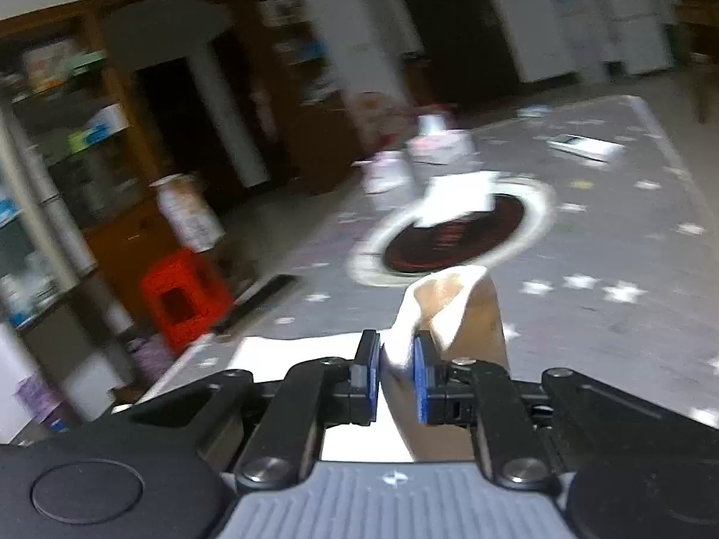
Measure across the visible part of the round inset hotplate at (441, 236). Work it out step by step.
Actual span: about 32.6 cm
Endpoints: (347, 263), (554, 206)
Span in pixels = sqrt((554 - 347)^2 + (263 - 206)^2) = 215 px
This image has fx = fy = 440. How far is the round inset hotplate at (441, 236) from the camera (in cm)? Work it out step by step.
Distance from the camera = focal length * actual span / span in pixels = 440 * 32.6 / 215 = 66.7 cm
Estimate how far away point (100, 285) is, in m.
1.834
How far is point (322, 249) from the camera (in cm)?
78.6
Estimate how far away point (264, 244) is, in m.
3.451
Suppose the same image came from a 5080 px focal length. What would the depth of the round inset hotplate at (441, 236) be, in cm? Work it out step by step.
Distance from the camera = focal length * actual span / span in pixels = 5080 * 32.6 / 215 = 770.3 cm
